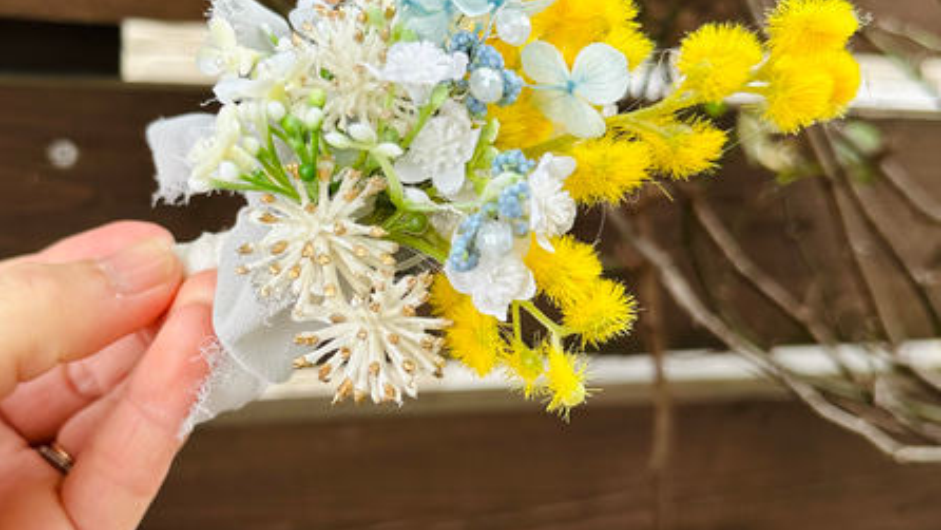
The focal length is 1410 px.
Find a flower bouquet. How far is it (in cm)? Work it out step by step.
Pixel: (458, 157)
Endpoints: (199, 258), (851, 11)
Size in the image = √((851 − 199)² + (258 − 11)²) = 697 px
Physical size ≈ 13.8 cm
Distance = focal length × physical size / size in the image = 1410 × 13.8 / 697 = 27.9 cm
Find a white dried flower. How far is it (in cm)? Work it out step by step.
Pixel: (319, 243)
Endpoints: (245, 273), (376, 224)
Size in the image = √((376 − 245)² + (273 − 224)²) = 140 px
Physical size ≈ 2.8 cm
Distance = focal length × physical size / size in the image = 1410 × 2.8 / 140 = 28.2 cm
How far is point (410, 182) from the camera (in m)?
0.283
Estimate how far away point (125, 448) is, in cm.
34.5
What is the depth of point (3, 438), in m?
0.382
